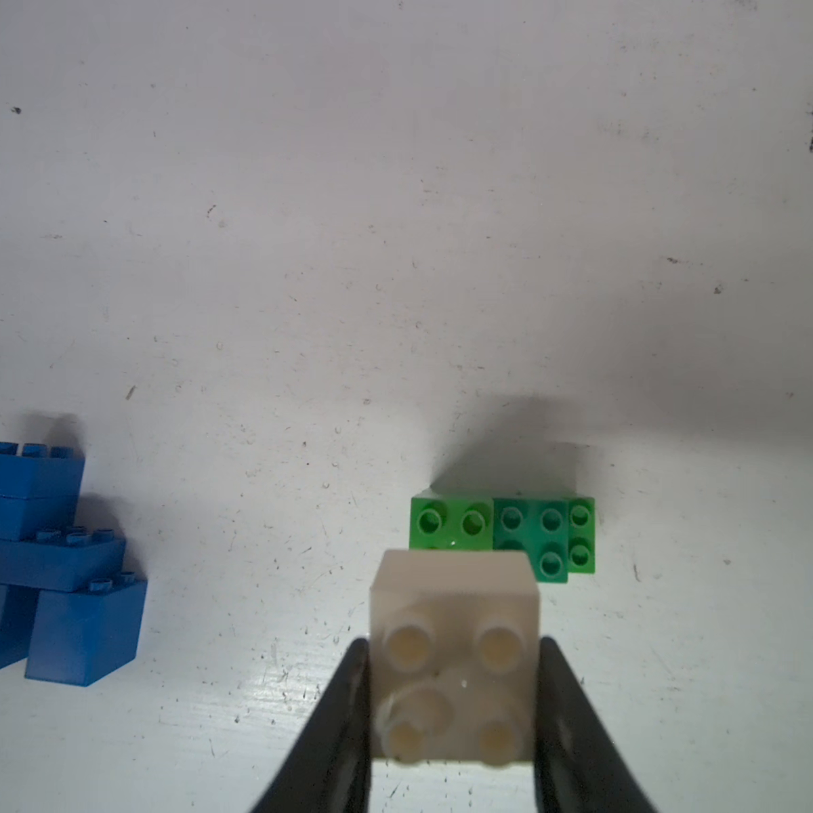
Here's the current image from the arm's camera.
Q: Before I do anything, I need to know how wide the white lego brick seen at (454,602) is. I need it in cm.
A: ~3.1 cm
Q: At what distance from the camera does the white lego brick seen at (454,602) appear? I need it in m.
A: ~0.084 m
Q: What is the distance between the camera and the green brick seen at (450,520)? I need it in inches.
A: ~6.8 in
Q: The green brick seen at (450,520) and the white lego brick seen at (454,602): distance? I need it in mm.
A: ~90 mm
